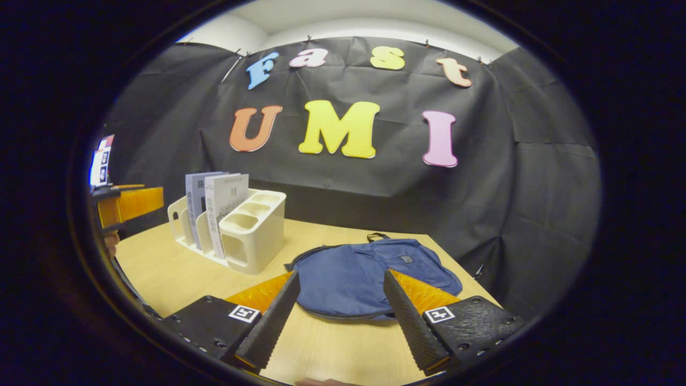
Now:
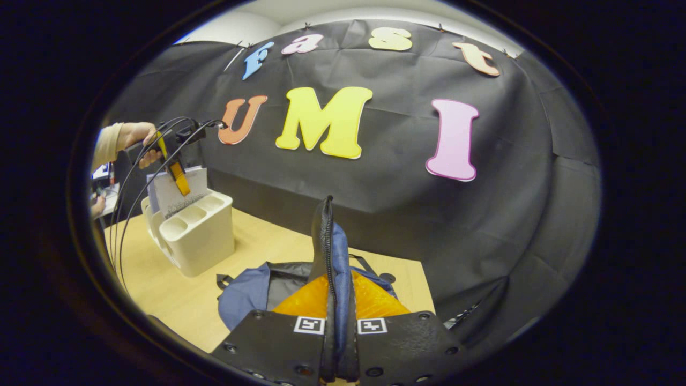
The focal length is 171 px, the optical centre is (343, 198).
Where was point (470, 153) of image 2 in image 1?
[452, 148]
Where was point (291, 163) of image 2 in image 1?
[316, 164]
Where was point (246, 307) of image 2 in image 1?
[336, 275]
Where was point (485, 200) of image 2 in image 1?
[467, 179]
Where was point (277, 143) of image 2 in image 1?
[300, 149]
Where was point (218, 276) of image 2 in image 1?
[287, 265]
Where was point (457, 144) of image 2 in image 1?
[443, 142]
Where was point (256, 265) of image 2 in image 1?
[307, 250]
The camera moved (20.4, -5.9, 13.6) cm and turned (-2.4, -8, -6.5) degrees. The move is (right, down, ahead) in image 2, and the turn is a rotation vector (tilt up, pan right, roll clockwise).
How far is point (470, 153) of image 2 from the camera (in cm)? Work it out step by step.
Match in image 1: (452, 148)
Lens distortion: too large to triangulate
Depth by eye ~ 41.0 cm
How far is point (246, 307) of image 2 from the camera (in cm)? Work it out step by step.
Match in image 1: (336, 275)
Lens distortion: too large to triangulate
Depth by eye ~ 23.1 cm
